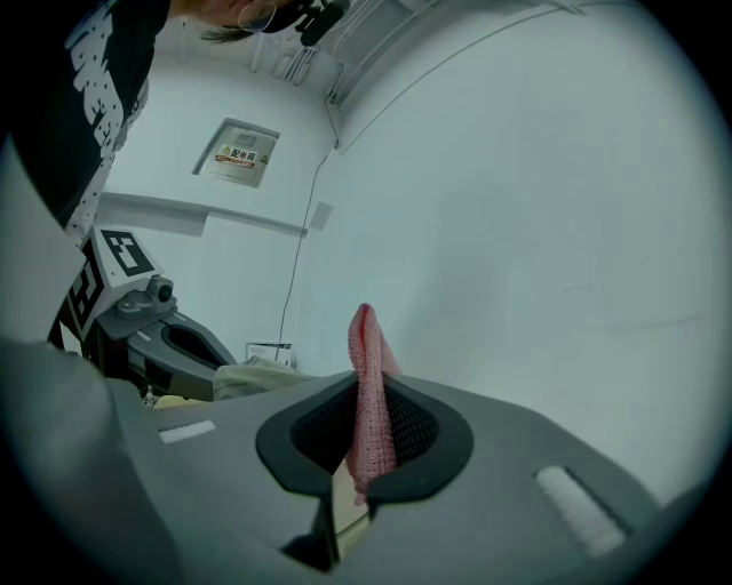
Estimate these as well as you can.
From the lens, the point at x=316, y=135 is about 1153 mm away.
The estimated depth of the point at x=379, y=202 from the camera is 673 mm.
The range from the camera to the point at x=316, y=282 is 1041 mm.
